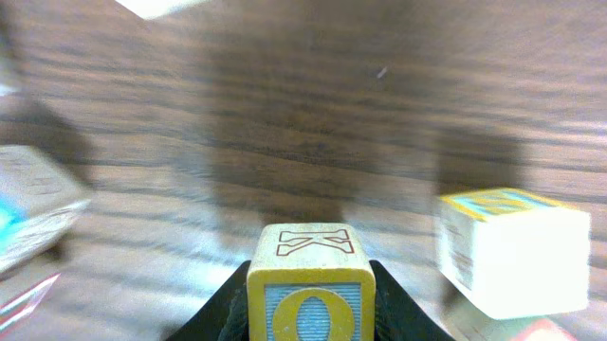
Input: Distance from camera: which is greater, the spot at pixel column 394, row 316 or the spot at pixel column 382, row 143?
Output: spot at pixel column 382, row 143
